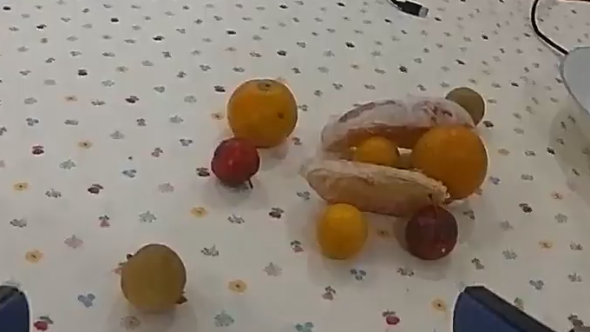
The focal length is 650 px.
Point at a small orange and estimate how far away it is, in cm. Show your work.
Position in the image: (263, 113)
Edges: (226, 113), (297, 113)
Size in the image = 297 - 226 = 71 px
Physical size: about 3.8 cm
Depth = focal length * physical size / size in the image = 650 * 3.8 / 71 = 34.8 cm
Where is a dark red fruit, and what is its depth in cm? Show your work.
Position in the image: (432, 231)
Edges: (430, 206), (430, 260)
Size in the image = 260 - 206 = 54 px
Physical size: about 2.5 cm
Depth = focal length * physical size / size in the image = 650 * 2.5 / 54 = 30.1 cm
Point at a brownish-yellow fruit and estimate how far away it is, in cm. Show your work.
Position in the image: (153, 274)
Edges: (153, 243), (153, 311)
Size in the image = 311 - 243 = 68 px
Physical size: about 2.7 cm
Depth = focal length * physical size / size in the image = 650 * 2.7 / 68 = 25.8 cm
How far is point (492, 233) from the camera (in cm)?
31.6
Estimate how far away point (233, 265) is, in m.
0.280
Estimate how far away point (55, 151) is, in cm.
33.5
